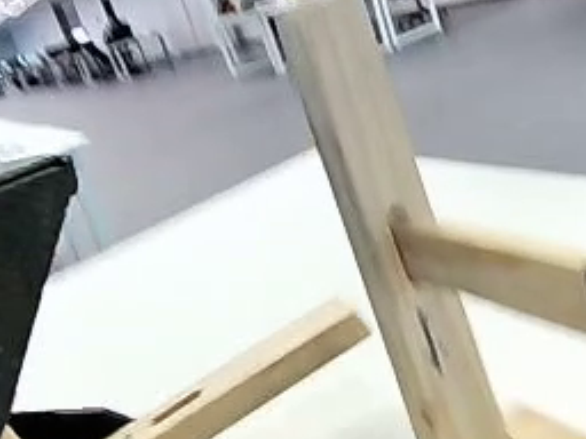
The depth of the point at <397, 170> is 25.7cm.
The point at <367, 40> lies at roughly 24.5cm from the camera.
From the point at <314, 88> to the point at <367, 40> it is 3.0cm.
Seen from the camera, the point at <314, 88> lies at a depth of 23.5cm.
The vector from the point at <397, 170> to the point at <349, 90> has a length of 3.7cm.
